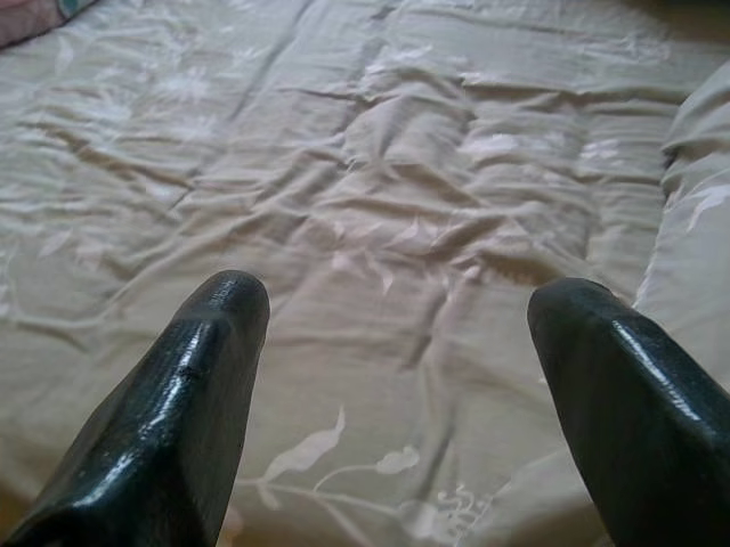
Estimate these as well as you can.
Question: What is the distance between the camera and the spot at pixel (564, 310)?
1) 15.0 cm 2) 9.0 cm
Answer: 2

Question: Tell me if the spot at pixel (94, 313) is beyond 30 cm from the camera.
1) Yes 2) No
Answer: 1

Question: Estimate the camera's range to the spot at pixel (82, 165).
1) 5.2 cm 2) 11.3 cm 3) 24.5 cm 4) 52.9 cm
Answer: 4

